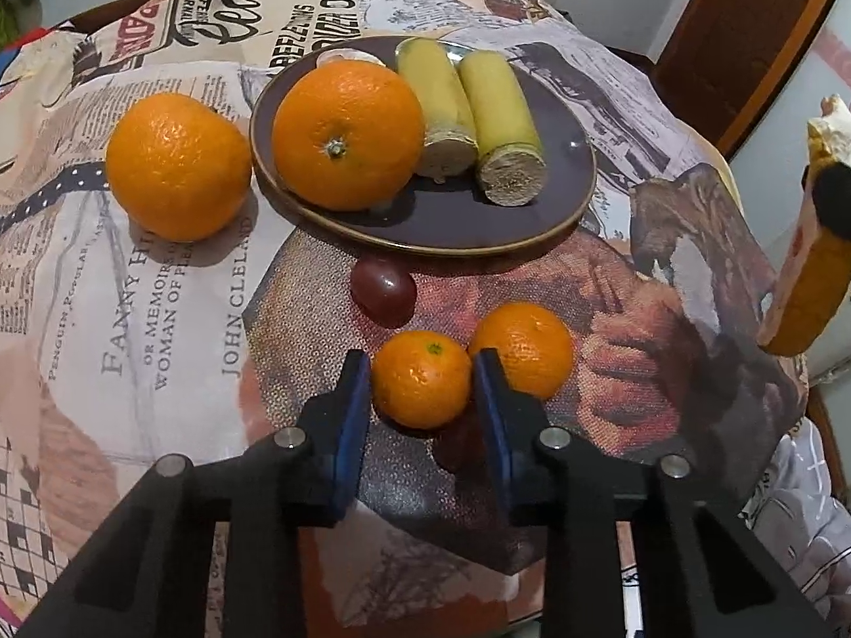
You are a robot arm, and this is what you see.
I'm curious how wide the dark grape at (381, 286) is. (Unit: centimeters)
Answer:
2.6 cm.
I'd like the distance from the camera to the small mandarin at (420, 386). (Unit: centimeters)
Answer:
11.3 cm.
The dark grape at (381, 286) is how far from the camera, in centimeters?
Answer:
14.5 cm.
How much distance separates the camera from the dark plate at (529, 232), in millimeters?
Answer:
181 mm.
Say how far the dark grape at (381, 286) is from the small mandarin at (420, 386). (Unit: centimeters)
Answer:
4.5 cm.
